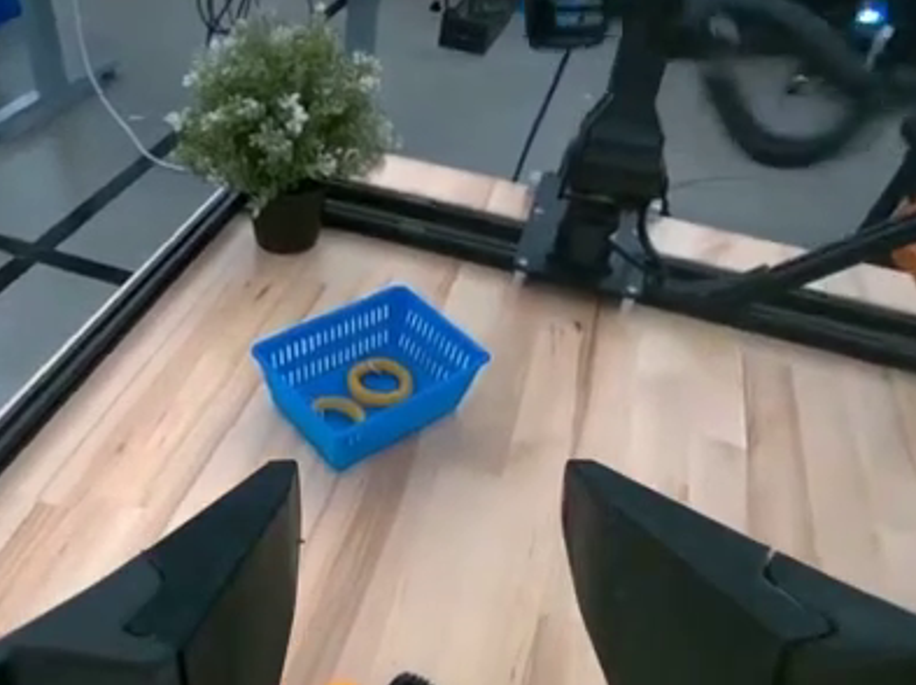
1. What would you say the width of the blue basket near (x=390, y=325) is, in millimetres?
It's about 155mm across.
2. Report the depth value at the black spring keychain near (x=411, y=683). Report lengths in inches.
It's roughly 17.7in from the lens.
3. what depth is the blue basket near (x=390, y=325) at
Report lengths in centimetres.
It's roughly 65.4cm from the lens.
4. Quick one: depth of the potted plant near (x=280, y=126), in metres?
Its depth is about 0.633m.
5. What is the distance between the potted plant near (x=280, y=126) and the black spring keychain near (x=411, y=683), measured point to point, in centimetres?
44.3cm or so.
